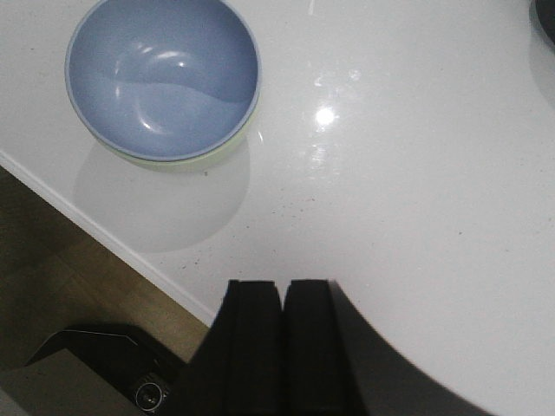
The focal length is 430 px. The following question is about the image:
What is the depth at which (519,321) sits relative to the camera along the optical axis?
1.036ft

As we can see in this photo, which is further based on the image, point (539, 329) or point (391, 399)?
point (539, 329)

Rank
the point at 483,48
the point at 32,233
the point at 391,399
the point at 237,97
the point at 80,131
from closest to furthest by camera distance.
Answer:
the point at 391,399 → the point at 237,97 → the point at 80,131 → the point at 483,48 → the point at 32,233

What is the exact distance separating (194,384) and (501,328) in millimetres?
303

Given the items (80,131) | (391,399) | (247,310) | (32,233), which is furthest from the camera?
(32,233)

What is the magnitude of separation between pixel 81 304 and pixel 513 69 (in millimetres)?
947

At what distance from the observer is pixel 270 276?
1.064 ft

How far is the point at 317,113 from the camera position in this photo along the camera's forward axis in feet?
1.235

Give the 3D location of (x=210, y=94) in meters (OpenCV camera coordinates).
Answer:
(-0.054, -0.087, 0.357)

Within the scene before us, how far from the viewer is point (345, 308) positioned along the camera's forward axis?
0.100 m

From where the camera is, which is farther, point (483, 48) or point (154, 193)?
point (483, 48)

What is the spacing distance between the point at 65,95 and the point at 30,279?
30.55 inches

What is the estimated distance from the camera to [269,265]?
1.074 feet

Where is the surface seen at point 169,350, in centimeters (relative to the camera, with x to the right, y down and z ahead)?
(-22.8, 33.1, 93.2)

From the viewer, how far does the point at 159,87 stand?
1.174 feet

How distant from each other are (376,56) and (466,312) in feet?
0.773

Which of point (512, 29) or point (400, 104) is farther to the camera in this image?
point (512, 29)

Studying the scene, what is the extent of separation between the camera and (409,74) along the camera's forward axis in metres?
0.394

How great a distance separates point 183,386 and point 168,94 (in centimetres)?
31.3

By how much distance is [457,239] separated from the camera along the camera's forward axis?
338mm

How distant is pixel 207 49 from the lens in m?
0.352

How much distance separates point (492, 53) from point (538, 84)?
0.050m

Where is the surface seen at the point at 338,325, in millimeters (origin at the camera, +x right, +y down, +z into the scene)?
(14, 28, 93)
